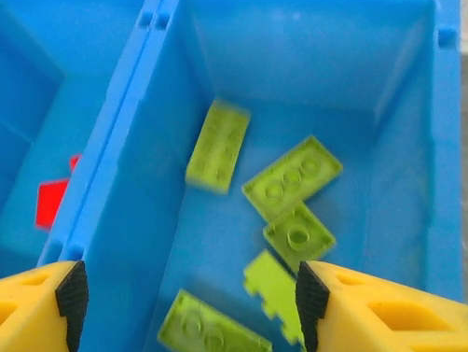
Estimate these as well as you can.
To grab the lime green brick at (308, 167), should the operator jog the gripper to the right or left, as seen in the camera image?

right

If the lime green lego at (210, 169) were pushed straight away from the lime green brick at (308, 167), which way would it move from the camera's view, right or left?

left

